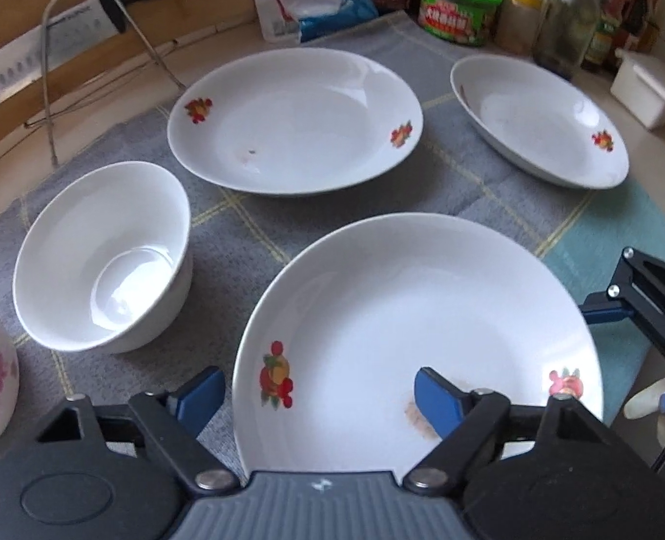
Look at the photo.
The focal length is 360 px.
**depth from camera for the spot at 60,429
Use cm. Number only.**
6.8

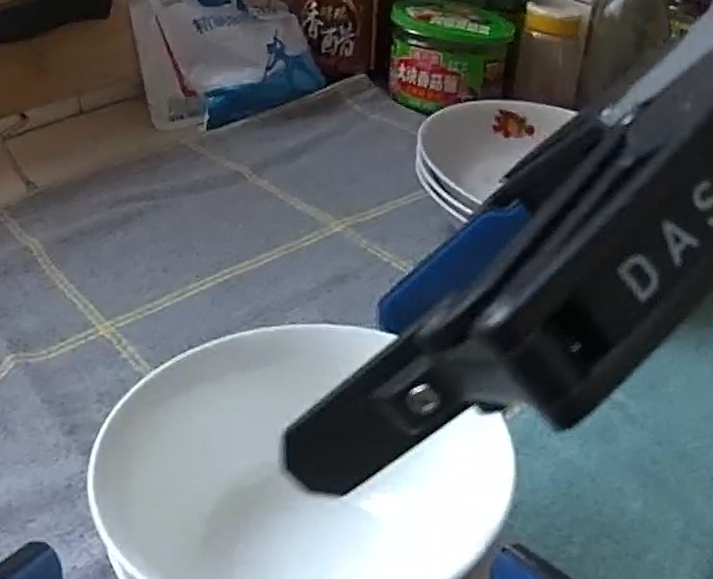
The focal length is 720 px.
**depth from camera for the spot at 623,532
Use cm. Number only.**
25.4

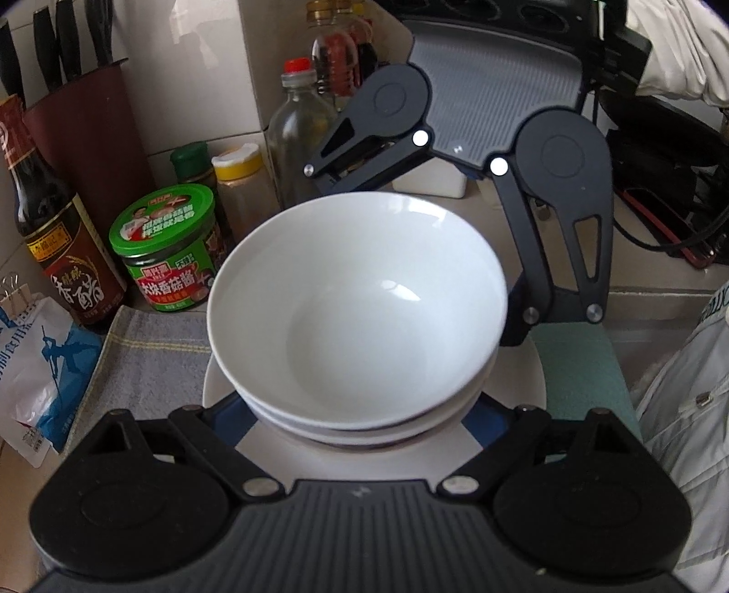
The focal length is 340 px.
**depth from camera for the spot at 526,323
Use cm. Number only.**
13.2

